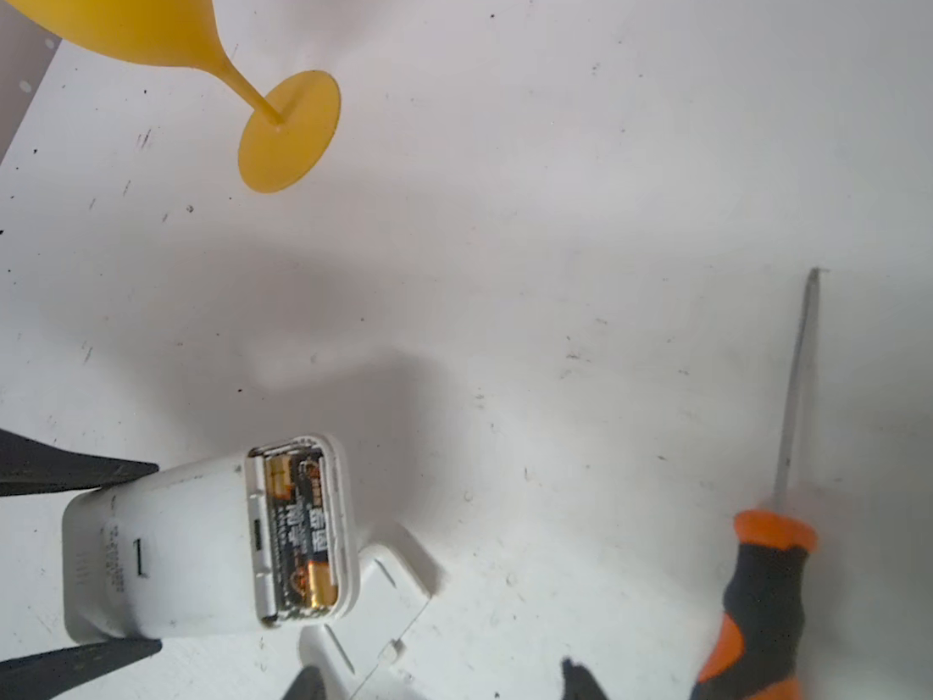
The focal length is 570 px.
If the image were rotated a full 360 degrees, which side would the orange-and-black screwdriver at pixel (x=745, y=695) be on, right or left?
right

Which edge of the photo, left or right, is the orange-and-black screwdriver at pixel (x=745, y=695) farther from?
left

